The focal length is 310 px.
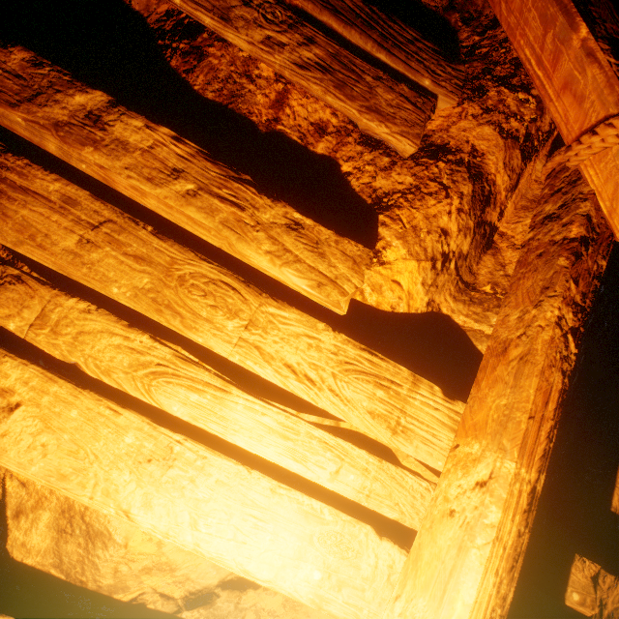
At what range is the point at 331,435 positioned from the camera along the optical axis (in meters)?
0.96

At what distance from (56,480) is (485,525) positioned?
1.06 m

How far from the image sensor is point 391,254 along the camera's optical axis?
1157mm

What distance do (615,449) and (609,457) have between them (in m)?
0.05

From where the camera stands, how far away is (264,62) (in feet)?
3.81

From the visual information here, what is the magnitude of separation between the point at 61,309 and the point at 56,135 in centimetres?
52

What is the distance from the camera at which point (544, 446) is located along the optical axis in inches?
31.2

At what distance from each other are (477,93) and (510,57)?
177 mm

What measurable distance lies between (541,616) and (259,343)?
173cm

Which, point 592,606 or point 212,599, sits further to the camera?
point 212,599

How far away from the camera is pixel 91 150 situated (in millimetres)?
934

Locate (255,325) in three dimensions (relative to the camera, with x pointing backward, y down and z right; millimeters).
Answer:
(-959, 49, -166)

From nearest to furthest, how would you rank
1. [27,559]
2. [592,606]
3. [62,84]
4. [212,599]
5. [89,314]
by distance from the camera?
[89,314], [62,84], [592,606], [27,559], [212,599]

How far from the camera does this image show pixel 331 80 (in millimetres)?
1160

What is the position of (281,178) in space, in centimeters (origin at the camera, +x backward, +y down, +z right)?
(-125, -53, -11)

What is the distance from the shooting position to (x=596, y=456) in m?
1.40

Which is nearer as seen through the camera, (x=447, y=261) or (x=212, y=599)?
(x=447, y=261)

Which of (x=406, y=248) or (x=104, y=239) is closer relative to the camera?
(x=104, y=239)

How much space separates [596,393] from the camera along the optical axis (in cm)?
143

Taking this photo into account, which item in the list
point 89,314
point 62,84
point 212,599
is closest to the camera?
point 89,314

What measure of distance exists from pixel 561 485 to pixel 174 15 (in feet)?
8.62

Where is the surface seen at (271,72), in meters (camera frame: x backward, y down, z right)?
(-1.24, -0.95, -0.15)

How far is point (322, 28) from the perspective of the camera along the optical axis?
1234 mm
